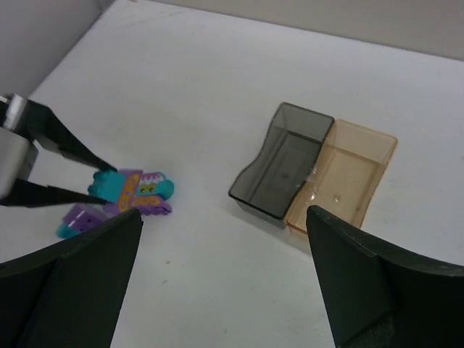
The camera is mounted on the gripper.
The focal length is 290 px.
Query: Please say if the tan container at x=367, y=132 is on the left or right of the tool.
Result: right
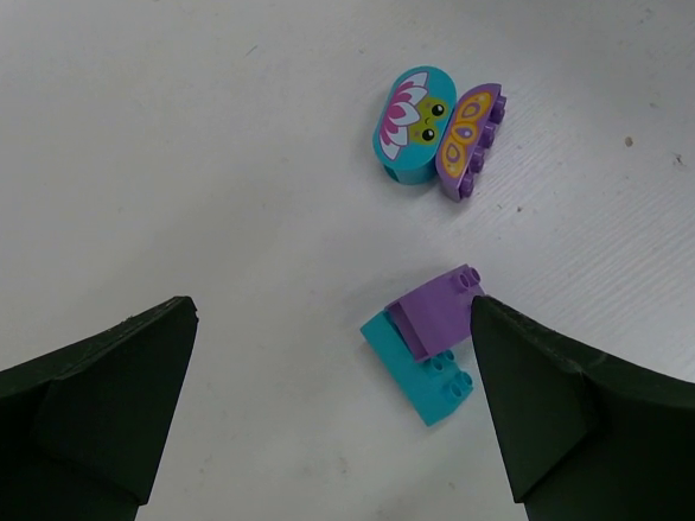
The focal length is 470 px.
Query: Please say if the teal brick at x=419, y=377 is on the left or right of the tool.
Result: right
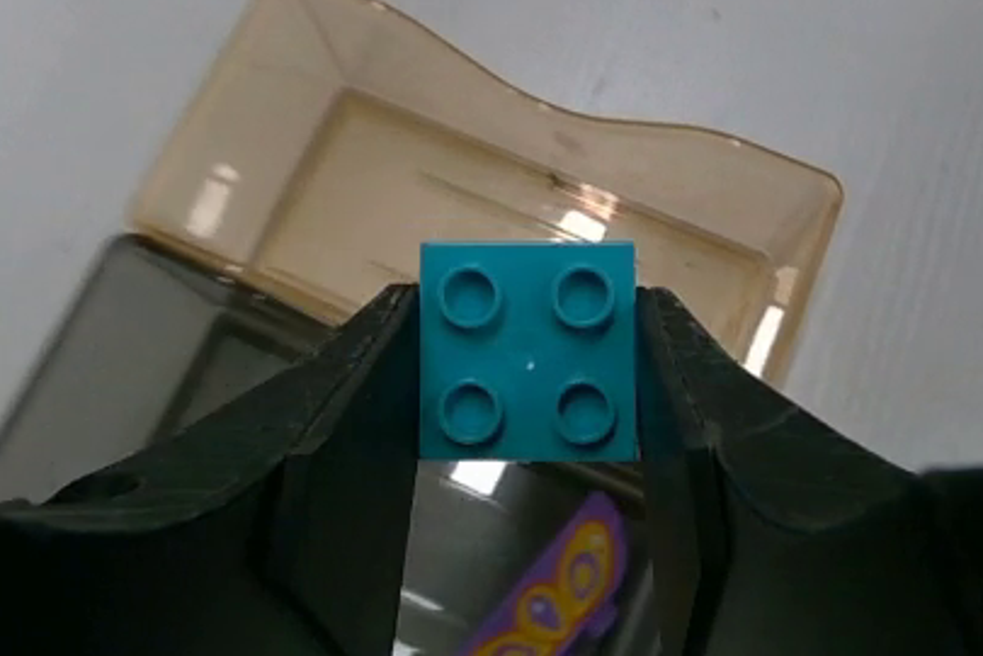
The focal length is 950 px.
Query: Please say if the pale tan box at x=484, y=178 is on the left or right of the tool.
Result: left
